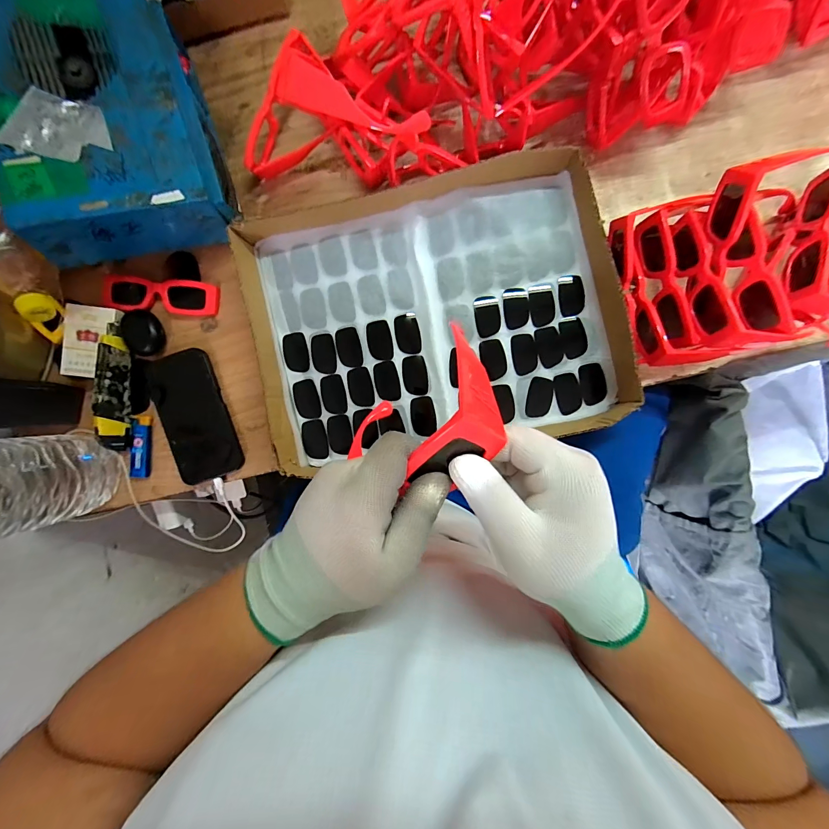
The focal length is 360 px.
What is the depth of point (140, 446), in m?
0.454
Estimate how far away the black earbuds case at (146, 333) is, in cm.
45.2
